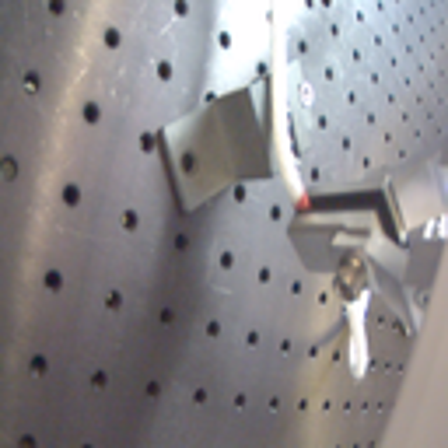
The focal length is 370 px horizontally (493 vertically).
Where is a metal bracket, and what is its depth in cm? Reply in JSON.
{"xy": [218, 148], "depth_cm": 16.1}
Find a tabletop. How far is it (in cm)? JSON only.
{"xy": [106, 334], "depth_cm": 13.6}
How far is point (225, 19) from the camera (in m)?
0.165
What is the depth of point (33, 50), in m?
0.115
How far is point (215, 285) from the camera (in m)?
0.166
